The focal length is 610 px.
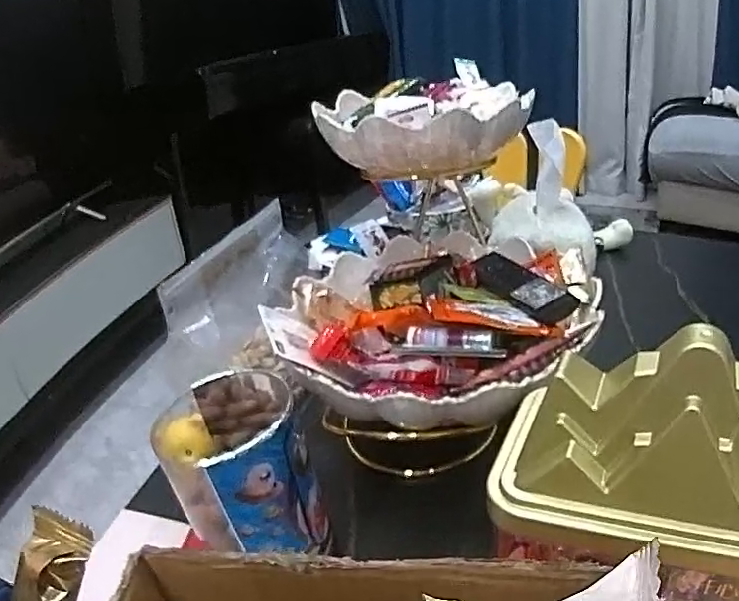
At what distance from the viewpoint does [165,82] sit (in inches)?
64.13

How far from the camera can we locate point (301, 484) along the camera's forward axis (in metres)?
0.379

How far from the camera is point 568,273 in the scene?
0.521m

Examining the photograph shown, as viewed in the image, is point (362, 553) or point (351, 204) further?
point (351, 204)

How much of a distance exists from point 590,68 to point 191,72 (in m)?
1.502

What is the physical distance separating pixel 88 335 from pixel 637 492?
1442mm

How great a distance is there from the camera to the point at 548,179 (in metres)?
0.711

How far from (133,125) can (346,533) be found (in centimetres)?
163.0

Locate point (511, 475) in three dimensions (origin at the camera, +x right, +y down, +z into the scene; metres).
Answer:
(0.080, 0.098, 0.328)

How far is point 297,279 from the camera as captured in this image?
584mm

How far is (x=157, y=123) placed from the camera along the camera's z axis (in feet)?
5.543

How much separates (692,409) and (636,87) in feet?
7.515

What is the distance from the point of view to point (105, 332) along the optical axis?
1.504 meters

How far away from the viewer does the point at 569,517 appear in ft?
0.973

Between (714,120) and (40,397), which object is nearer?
(40,397)

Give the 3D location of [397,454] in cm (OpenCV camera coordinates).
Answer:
(2.3, 13.1, 51.2)

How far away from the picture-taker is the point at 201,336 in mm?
533

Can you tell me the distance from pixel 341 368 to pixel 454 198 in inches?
18.88

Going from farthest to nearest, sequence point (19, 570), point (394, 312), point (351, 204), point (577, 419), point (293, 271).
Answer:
point (351, 204), point (293, 271), point (394, 312), point (577, 419), point (19, 570)

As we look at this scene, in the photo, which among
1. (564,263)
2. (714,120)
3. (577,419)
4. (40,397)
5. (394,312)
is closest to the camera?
(577,419)

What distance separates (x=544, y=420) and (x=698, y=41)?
2.379 meters

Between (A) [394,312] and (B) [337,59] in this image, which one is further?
(B) [337,59]

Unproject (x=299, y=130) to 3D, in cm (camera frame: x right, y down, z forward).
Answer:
(-24.5, -56.3, 195.6)
